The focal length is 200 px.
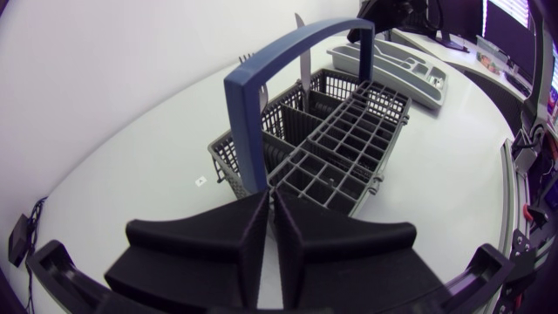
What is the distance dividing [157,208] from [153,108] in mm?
370

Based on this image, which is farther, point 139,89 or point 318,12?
point 318,12

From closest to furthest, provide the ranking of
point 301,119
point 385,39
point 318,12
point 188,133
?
point 301,119
point 188,133
point 318,12
point 385,39

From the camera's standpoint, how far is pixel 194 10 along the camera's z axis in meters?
0.49

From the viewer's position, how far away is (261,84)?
93 millimetres

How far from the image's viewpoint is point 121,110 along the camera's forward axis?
1.540ft

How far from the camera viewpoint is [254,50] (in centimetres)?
72.0

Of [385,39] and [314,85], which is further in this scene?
[385,39]

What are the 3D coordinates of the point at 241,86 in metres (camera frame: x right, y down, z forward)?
(-0.013, -0.025, 0.086)

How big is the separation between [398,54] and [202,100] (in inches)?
27.11

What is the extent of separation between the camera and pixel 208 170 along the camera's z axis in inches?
12.90

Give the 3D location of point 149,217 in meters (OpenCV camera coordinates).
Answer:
(-0.201, 0.125, 0.266)

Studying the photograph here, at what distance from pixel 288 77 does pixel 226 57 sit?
0.27m

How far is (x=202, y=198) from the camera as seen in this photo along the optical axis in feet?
0.94

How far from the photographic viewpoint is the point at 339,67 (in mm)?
540

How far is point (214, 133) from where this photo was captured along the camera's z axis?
0.40 metres

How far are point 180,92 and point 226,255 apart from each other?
656mm

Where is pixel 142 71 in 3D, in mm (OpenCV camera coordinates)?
(-380, -209, 470)

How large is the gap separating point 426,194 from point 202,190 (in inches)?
14.13

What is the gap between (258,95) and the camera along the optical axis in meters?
0.10

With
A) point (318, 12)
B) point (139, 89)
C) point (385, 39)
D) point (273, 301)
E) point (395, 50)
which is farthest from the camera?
point (385, 39)

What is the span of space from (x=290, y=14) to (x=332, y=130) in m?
0.80
